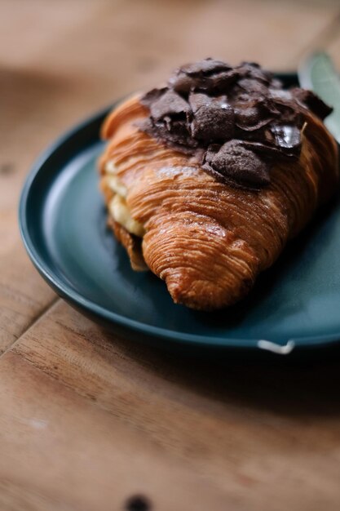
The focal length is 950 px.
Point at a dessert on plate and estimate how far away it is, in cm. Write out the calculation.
Position in the image: (214, 176)
Edges: (141, 269), (283, 88)
Size in the image = sqrt((283 - 141)^2 + (269 - 88)^2) = 230 px
Actual size: about 10.5 cm
Depth = focal length * actual size / size in the image = 950 * 10.5 / 230 = 43.4 cm
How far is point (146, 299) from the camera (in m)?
0.426
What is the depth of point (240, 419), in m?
0.382
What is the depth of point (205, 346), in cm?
38.0
